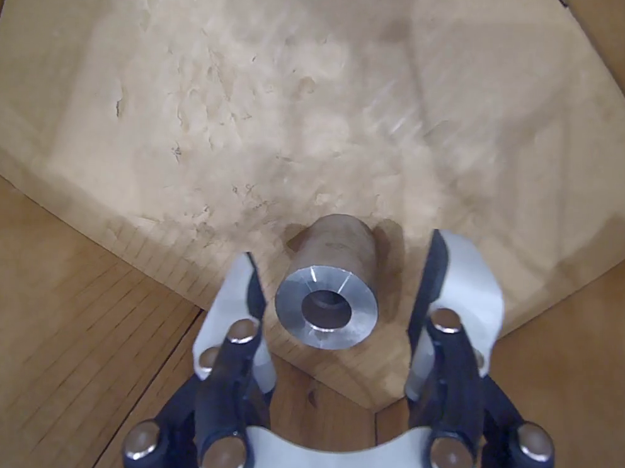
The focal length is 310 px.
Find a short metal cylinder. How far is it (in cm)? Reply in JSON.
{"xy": [326, 304], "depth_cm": 11.9}
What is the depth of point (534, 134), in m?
0.13
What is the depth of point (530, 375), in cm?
15.4
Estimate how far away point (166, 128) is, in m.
0.13
